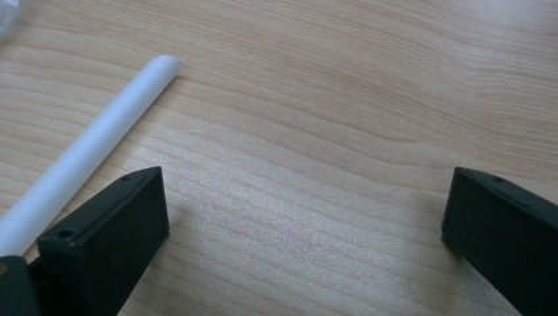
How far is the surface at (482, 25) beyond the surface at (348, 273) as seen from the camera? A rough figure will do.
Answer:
5 cm
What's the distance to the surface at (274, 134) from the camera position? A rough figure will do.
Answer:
11 cm
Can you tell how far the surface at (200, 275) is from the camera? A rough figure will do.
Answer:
9 cm
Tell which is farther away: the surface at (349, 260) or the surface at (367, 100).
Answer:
The surface at (367, 100)
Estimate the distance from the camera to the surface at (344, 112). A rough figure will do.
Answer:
12 cm
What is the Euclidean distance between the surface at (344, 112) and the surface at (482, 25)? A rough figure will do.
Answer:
9 cm
